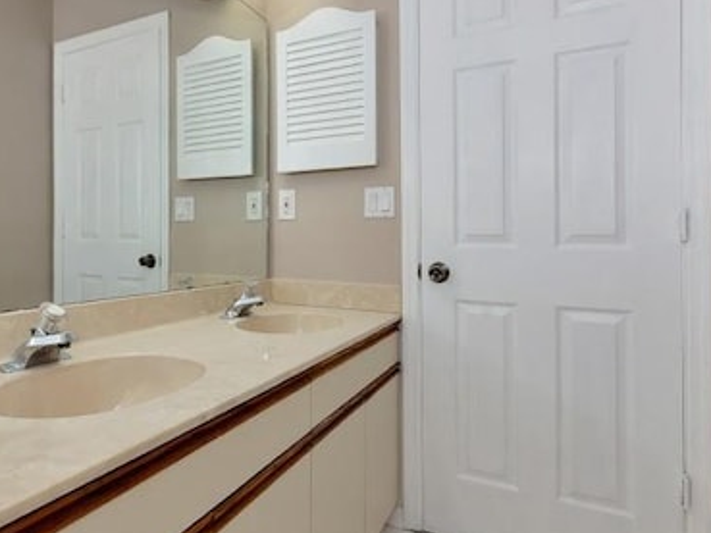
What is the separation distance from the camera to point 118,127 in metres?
1.25

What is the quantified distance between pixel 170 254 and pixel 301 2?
114 cm

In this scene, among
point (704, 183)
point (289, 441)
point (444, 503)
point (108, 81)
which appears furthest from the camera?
point (444, 503)

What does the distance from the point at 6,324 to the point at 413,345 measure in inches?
48.9

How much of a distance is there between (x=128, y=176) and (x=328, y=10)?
1018 millimetres

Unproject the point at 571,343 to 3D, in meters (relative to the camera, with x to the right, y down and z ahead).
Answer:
(0.62, 0.23, 1.59)

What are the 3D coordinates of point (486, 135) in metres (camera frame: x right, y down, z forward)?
(0.40, -0.42, 1.63)

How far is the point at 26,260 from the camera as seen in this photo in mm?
1004

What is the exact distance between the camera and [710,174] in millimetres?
1438

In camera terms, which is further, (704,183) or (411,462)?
(411,462)

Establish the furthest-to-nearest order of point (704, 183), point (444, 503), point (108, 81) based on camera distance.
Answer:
1. point (444, 503)
2. point (704, 183)
3. point (108, 81)

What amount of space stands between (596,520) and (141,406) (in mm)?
1444

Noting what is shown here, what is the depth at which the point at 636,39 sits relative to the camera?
1.49 meters

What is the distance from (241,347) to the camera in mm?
1133

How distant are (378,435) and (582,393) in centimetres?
61

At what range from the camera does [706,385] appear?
1.48m

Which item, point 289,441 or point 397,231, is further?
point 397,231

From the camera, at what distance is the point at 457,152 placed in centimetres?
166

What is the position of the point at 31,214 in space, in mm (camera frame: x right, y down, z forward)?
(-780, -124, 1025)

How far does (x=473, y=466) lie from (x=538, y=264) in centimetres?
69

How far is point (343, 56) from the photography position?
1757 millimetres

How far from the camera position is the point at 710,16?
4.64 ft

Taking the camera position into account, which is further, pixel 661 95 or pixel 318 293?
pixel 318 293
